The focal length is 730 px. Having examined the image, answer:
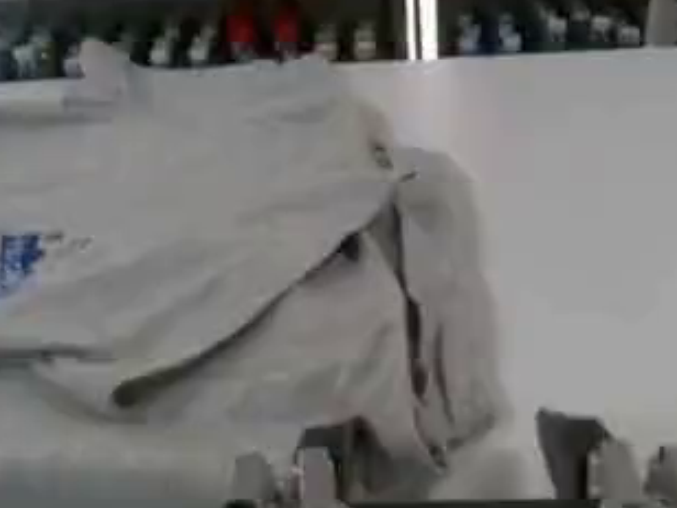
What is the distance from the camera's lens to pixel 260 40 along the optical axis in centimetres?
132.4

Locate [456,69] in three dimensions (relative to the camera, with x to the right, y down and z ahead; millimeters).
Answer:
(89, -138, 545)

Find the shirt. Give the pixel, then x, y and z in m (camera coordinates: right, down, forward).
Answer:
(121, 284), at (-0.094, 0.014, 0.335)

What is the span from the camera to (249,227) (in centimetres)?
36.7

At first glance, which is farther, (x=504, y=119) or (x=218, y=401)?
(x=504, y=119)

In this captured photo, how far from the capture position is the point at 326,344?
0.286 meters

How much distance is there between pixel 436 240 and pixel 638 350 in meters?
0.111

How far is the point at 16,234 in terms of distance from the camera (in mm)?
383

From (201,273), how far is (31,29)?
1314 millimetres

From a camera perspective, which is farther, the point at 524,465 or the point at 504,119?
the point at 504,119

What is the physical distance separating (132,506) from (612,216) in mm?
252

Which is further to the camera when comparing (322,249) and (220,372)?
(322,249)

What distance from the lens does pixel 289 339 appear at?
0.291m

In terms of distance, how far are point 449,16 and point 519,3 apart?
0.294 metres

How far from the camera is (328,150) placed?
438mm

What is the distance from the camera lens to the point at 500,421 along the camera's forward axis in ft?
0.806

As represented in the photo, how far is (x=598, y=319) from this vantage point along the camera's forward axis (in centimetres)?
28.5

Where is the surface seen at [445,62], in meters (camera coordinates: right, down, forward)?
(0.083, -0.147, 0.561)
